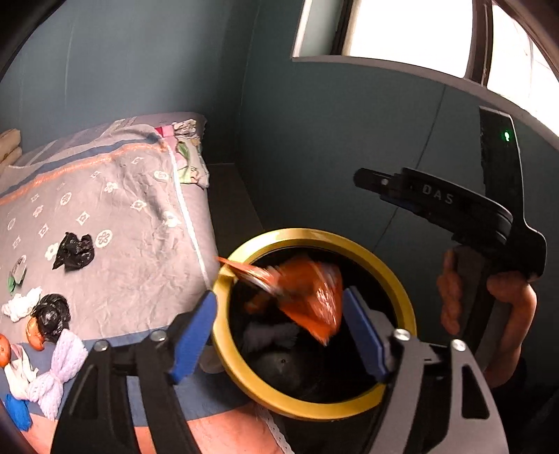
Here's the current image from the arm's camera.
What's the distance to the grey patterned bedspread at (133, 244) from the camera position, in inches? 13.1
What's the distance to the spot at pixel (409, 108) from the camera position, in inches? 11.8
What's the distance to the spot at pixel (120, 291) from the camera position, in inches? 10.3
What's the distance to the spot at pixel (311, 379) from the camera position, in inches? 9.4
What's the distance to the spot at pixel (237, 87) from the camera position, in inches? 50.9
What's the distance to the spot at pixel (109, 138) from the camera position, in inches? 23.8
